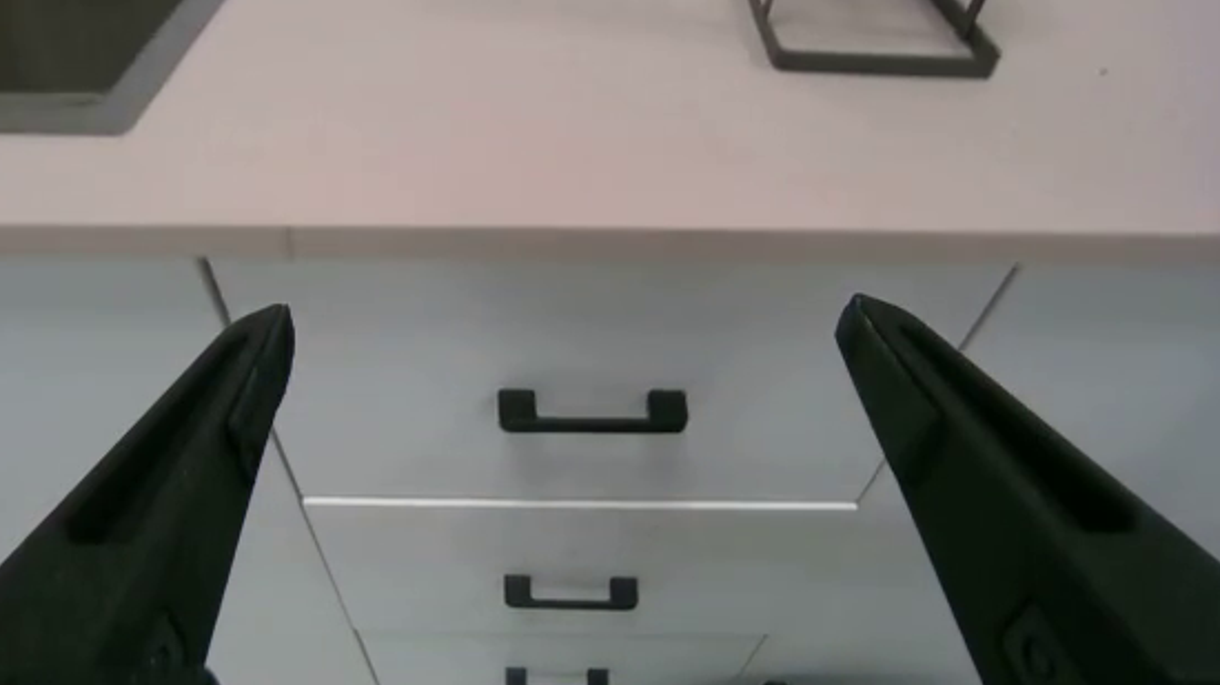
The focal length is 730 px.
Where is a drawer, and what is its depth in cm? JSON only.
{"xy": [633, 670], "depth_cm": 67.4}
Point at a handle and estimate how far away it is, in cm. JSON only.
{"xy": [666, 402], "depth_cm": 36.2}
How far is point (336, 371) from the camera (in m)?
0.356
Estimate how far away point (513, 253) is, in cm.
29.1
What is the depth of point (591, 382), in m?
0.361
